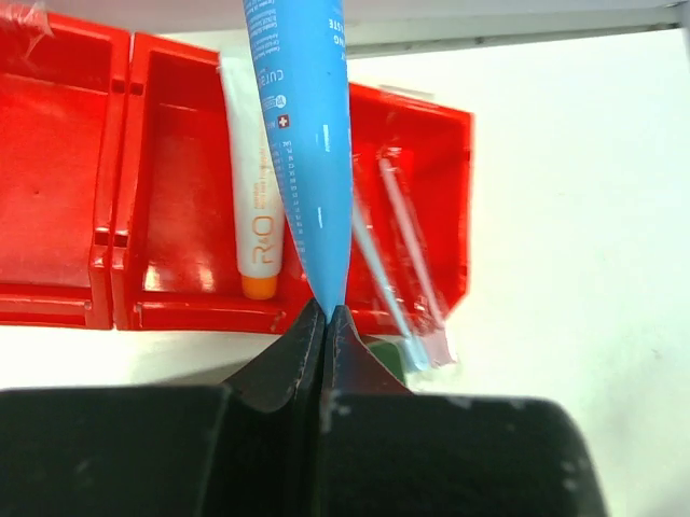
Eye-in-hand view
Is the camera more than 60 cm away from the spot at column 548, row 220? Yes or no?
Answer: no
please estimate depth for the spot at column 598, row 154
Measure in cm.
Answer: 48.2 cm.
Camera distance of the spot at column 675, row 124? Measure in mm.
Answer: Estimated at 532 mm.
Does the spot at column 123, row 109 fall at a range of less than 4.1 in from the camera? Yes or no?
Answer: no
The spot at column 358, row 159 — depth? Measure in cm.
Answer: Maybe 36.2 cm.
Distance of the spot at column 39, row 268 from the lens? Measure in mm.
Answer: It's 279 mm away.
